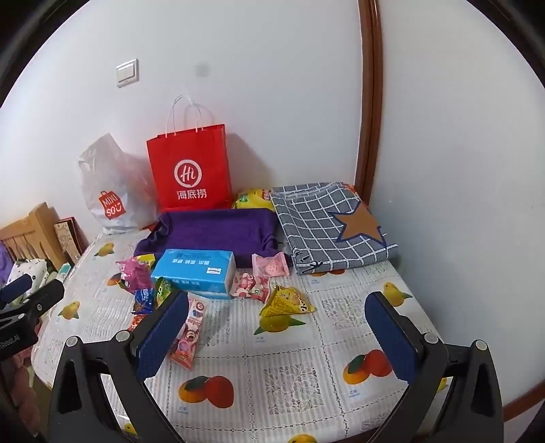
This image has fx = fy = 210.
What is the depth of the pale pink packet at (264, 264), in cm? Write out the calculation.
True size ≈ 7.1 cm
Opposite edges: (252, 266), (286, 263)
Size in the image = sqrt((286 - 252)^2 + (266 - 263)^2) = 34 px
Distance from the camera = focal length * true size / size in the image = 210 * 7.1 / 34 = 43.9 cm
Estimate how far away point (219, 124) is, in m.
0.569
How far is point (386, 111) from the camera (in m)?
0.510
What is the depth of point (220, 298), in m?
0.368
